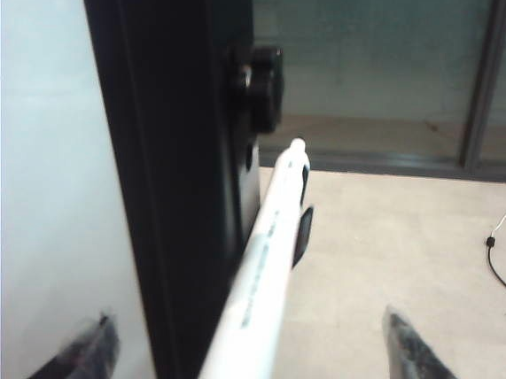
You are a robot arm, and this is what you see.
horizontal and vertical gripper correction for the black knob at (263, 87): Right 0.2 cm / up 4.6 cm.
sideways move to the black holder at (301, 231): Right 1.2 cm.
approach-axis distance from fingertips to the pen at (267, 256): 2.2 cm.
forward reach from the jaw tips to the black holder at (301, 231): 4.0 cm.
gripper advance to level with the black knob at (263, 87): 3.2 cm.
